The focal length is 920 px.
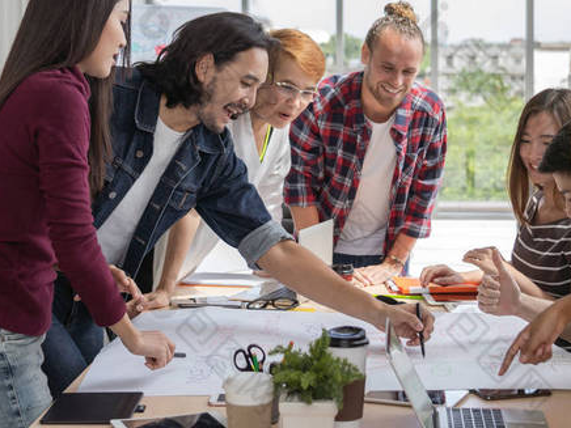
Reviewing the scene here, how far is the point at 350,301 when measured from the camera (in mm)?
2051

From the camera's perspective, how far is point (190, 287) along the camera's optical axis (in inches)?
106

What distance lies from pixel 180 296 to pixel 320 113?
3.17 feet

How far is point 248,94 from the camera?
2148 mm

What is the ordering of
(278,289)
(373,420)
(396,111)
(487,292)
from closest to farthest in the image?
(373,420) < (487,292) < (278,289) < (396,111)

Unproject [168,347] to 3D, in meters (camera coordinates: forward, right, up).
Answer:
(1.69, -0.21, -0.24)

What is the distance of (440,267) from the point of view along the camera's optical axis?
2.65 meters

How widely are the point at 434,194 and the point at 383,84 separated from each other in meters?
0.44

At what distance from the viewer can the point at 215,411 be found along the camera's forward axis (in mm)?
1537

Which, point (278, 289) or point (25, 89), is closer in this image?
point (25, 89)

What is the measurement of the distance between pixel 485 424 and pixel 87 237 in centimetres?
71

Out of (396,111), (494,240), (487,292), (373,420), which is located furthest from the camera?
(494,240)

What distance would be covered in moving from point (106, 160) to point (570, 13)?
254 inches

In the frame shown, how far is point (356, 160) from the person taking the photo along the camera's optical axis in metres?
3.16

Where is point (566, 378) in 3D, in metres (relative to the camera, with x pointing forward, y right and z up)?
(1.69, 0.52, -0.31)

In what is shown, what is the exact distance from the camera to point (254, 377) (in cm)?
135

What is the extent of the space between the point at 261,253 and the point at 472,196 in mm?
6020

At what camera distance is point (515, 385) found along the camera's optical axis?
165 centimetres

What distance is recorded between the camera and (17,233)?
5.18ft

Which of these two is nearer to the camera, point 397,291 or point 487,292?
point 487,292

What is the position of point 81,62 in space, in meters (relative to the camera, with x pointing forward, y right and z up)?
(1.65, -0.36, 0.27)

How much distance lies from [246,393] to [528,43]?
692 centimetres

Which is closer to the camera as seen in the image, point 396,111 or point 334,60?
point 396,111
